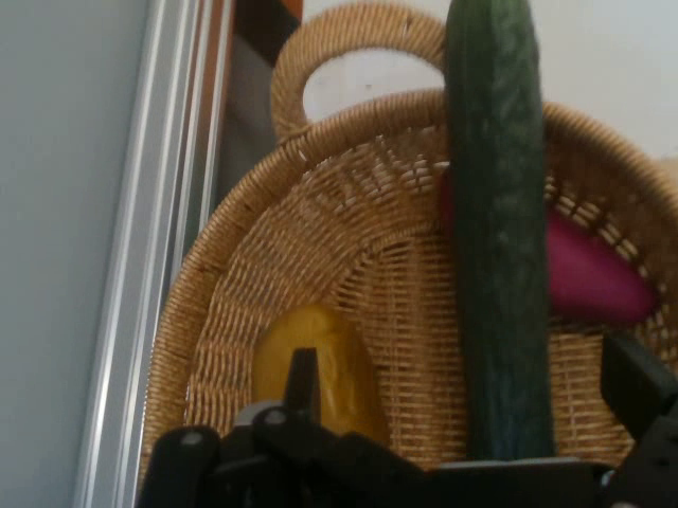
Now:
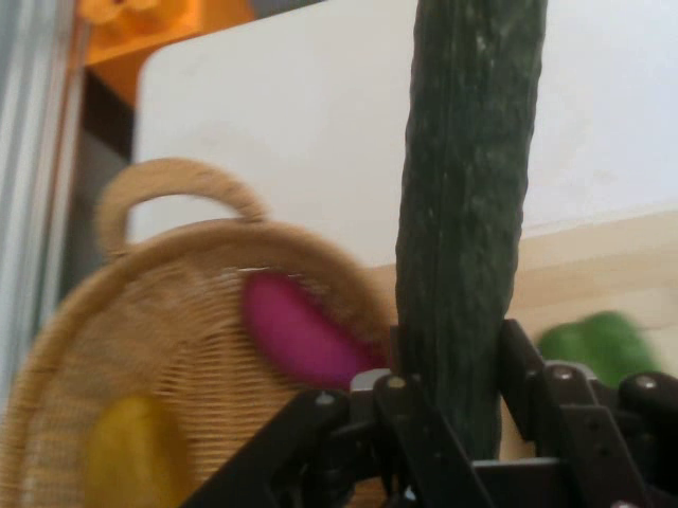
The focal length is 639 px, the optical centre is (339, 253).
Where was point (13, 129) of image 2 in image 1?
[167, 24]
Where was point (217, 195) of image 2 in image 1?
[425, 50]
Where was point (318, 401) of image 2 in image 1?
on the gripper
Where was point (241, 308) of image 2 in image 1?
[433, 213]
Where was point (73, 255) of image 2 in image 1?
[227, 166]
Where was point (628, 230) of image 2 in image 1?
out of view
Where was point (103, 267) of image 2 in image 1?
[276, 151]
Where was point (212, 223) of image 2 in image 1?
[411, 94]
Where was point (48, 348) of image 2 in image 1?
[214, 245]
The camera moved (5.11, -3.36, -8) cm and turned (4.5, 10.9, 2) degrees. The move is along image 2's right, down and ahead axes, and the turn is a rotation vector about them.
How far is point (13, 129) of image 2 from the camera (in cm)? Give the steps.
Match in image 1: (167, 24)
Lens distortion: small
Corrected for the turn = (167, 24) rotated by (-4.5, -10.9, -2) degrees = (27, 73)
Disparity in y = 73 - 129 = -56 px
Pixels from centre = 73 - 253 = -180 px
Depth = (focal length × move down - pixels from centre × move ahead) / disparity = (639 × (-3.36) - (-180) × (-8)) / (-56) = (-2147.04 - 1440) / (-56) = -3587.04 / (-56) = 64.1 cm
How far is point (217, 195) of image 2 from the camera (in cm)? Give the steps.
Match in image 1: (425, 50)
Lens distortion: small
Corrected for the turn = (425, 50) rotated by (-4.5, -10.9, -2) degrees = (296, 105)
Disparity in y = 105 - 195 = -90 px
Pixels from centre = 105 - 253 = -148 px
Depth = (focal length × move down - pixels from centre × move ahead) / disparity = (639 × (-3.36) - (-148) × (-8)) / (-90) = (-2147.04 - 1184) / (-90) = -3331.04 / (-90) = 37.0 cm
